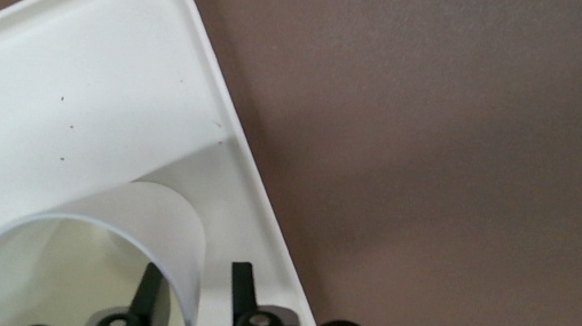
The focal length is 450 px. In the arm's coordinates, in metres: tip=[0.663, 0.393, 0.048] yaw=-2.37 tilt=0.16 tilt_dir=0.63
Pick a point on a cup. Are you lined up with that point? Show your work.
Cup: pixel (62, 265)
Going straight down, the gripper lands at: (198, 286)
Error right in the image: about -0.064 m
Error up in the image: about -0.003 m
Image right, in the arm's axes = (cos(yaw), sin(yaw)) = (cos(-2.37), sin(-2.37)) = (-0.717, -0.697)
Image up, in the arm's axes = (-sin(yaw), cos(yaw)) = (0.697, -0.717)
Move = error right * image right + error up * image up = -0.064 * (-0.717, -0.697) + (-0.003) * (0.697, -0.717) = (0.044, 0.047) m
New position = tip + move = (0.663, 0.393) + (0.044, 0.047) = (0.707, 0.440) m
Length of the move = sqrt(0.044^2 + 0.047^2) = 0.064 m
Lined up (within 0.02 m)? 0.064 >= 0.02, so no
